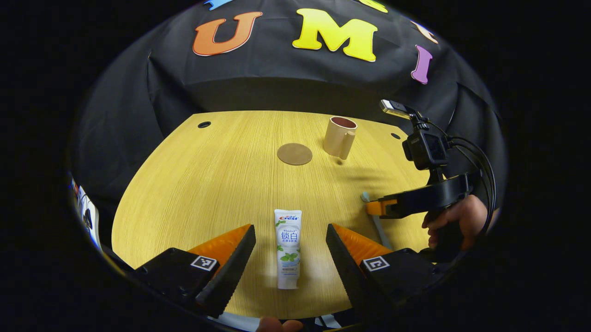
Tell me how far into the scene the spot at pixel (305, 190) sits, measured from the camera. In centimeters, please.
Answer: Roughly 27.3 centimetres from the viewpoint.
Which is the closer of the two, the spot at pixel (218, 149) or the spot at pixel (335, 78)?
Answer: The spot at pixel (218, 149) is nearer.
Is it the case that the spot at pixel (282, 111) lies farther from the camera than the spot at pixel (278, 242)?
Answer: yep
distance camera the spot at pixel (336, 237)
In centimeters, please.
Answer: Somewhere near 11.3 centimetres.
